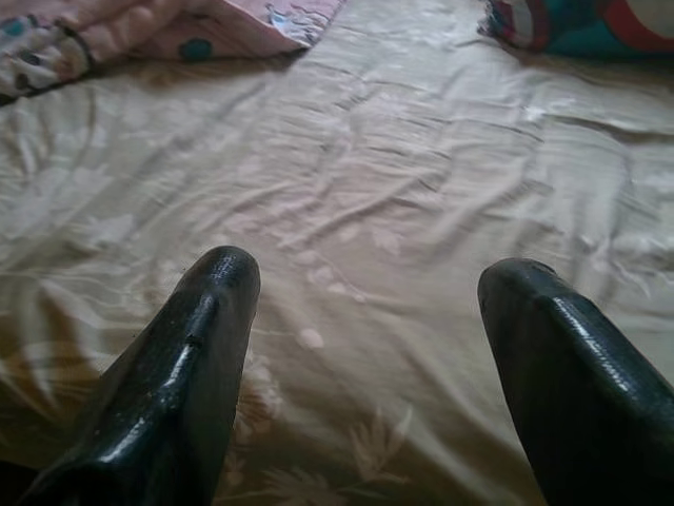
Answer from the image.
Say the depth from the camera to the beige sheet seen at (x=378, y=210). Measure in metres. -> 0.494 m
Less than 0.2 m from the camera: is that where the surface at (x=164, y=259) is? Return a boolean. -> False
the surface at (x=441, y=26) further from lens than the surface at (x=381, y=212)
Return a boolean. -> True
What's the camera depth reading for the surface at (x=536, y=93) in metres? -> 0.775 m
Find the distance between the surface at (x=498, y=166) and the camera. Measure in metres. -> 0.592 m
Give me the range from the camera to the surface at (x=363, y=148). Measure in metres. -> 0.585 m
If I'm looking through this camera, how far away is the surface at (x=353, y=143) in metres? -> 0.589 m
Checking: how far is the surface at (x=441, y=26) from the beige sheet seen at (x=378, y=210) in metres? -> 0.676 m
